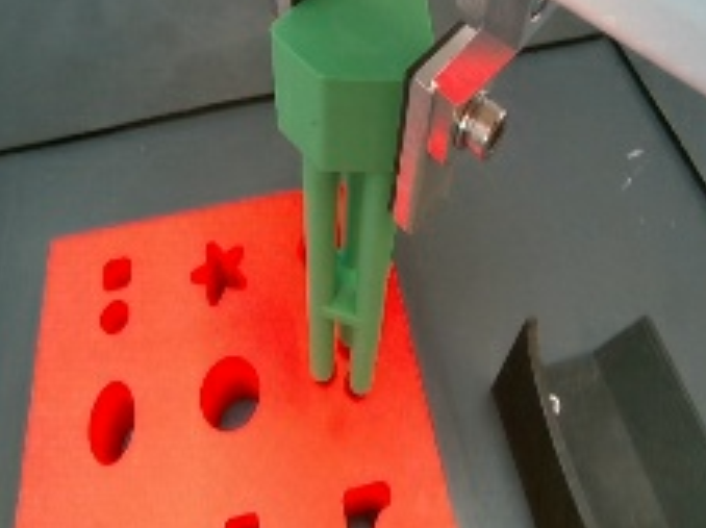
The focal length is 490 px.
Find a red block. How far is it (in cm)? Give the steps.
Location: (132, 482)
Endpoints: (29, 417), (429, 417)
Size in the image = 429 - 29 = 400 px
Real size: about 23.3 cm
Depth = focal length * real size / size in the image = 490 * 23.3 / 400 = 28.5 cm
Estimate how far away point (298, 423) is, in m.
0.282
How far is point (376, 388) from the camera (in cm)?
29.1
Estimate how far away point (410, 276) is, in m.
0.383
